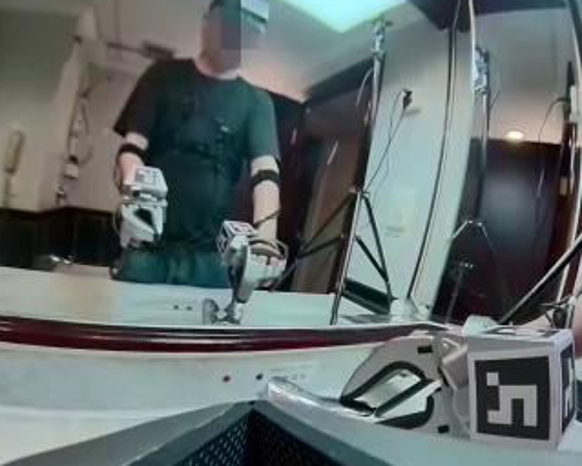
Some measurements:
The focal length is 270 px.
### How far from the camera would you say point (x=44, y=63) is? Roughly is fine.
around 108 cm

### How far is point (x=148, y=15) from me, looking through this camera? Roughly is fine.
around 142 cm

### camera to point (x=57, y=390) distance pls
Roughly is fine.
around 22 cm

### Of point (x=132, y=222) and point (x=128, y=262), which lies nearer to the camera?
point (x=132, y=222)

